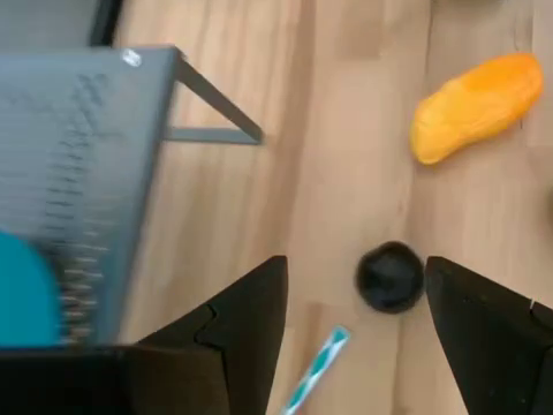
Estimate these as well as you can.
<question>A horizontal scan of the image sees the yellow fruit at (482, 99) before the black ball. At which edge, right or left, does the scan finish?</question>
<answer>Left.</answer>
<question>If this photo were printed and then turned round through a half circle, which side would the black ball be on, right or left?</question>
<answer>Left.</answer>
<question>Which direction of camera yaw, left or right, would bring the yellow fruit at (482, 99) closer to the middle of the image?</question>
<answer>Right.</answer>
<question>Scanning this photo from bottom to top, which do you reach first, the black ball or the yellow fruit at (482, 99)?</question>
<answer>The black ball.</answer>
